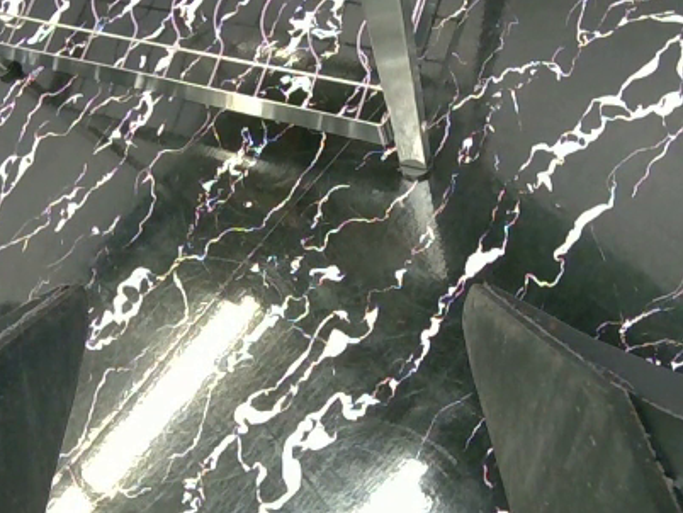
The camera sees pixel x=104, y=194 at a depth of 51 cm.
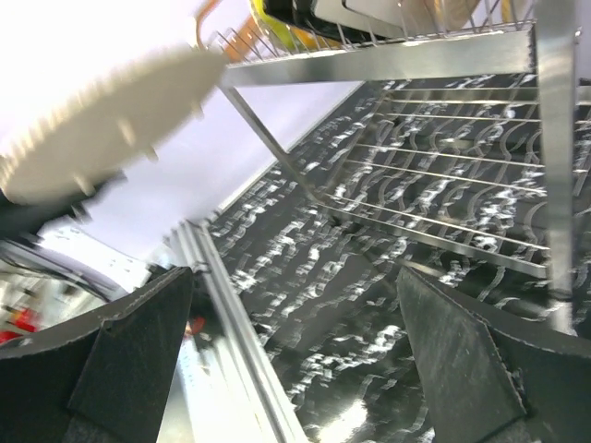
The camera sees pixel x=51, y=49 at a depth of 67 cm.
